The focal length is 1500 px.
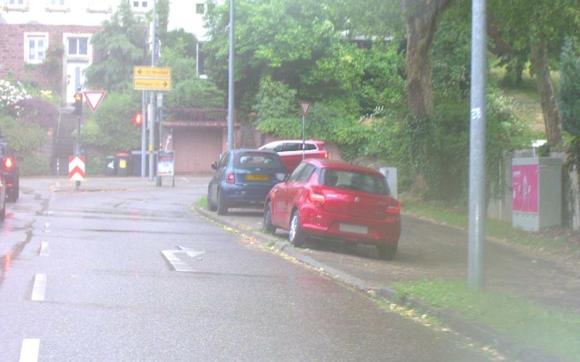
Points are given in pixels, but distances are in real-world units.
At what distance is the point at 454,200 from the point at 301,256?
1749 cm

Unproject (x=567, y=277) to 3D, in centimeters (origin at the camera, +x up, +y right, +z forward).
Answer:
(-147, 424, 2294)

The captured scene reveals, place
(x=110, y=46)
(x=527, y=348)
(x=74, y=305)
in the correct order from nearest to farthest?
(x=527, y=348), (x=74, y=305), (x=110, y=46)

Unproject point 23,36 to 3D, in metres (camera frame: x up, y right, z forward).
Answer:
(7.39, -13.70, 77.03)

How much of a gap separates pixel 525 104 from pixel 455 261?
158 ft

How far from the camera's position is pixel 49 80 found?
7718cm

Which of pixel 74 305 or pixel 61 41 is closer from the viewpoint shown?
pixel 74 305

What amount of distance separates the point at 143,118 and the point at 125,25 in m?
6.54

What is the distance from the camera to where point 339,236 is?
940 inches

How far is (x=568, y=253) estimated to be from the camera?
1035 inches

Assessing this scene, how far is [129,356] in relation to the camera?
1085 cm

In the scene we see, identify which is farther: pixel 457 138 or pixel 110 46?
pixel 110 46

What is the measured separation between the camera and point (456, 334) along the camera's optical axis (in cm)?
1312

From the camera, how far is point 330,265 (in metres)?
21.0

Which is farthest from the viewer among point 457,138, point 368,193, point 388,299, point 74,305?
point 457,138

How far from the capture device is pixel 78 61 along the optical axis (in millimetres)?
77473

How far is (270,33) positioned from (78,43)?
11.6 m

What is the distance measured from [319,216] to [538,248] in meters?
5.92

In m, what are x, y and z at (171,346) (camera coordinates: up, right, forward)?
(-1.27, -0.91, 11.57)

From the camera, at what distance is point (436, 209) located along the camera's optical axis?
38.6m

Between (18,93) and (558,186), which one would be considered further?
(18,93)

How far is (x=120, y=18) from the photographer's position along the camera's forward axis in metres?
77.7

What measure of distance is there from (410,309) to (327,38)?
5747cm
